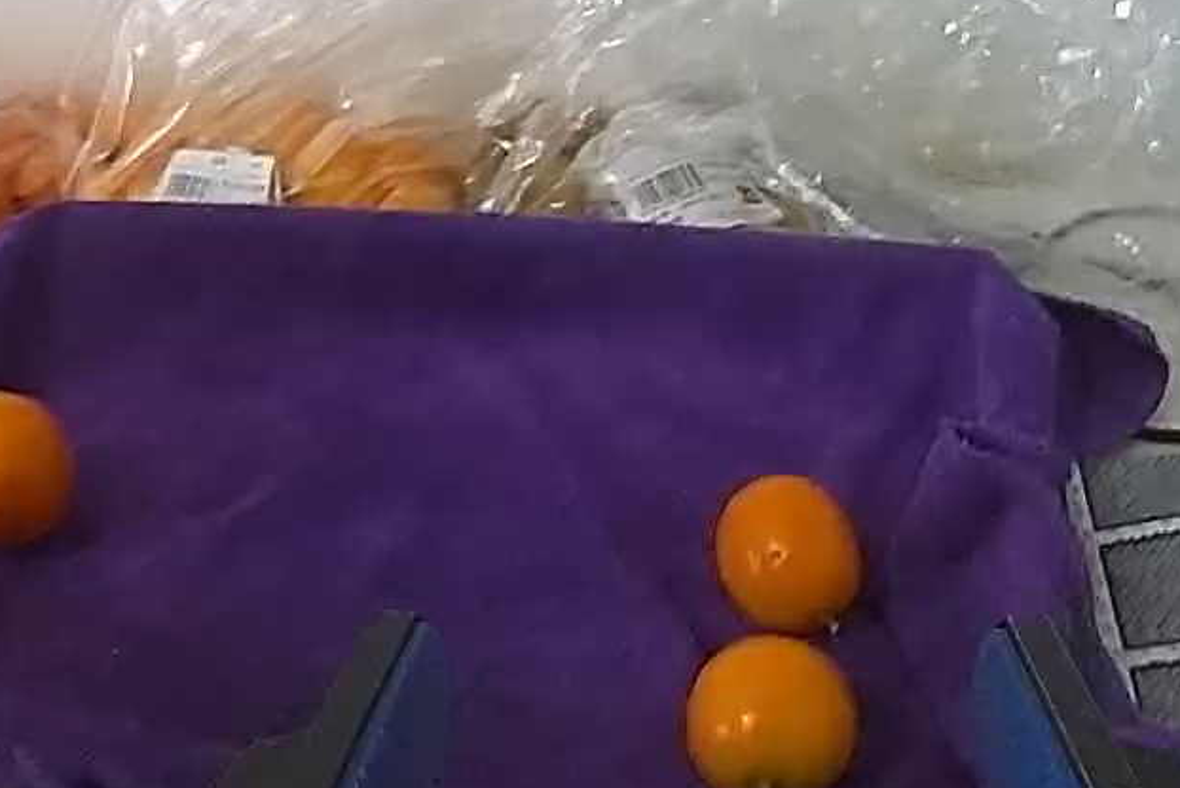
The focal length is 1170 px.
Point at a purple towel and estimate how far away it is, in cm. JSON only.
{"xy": [501, 430], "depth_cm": 31.9}
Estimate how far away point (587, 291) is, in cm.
35.3
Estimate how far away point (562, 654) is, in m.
0.252
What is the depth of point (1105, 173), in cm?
41.0
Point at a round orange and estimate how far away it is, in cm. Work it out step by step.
Location: (765, 705)
Opposite edges: (688, 709), (855, 731)
Size in the image = sqrt((855 - 688)^2 + (731 - 709)^2) = 168 px
Physical size: about 3.2 cm
Distance from the camera = focal length * physical size / size in the image = 1170 * 3.2 / 168 = 22.3 cm
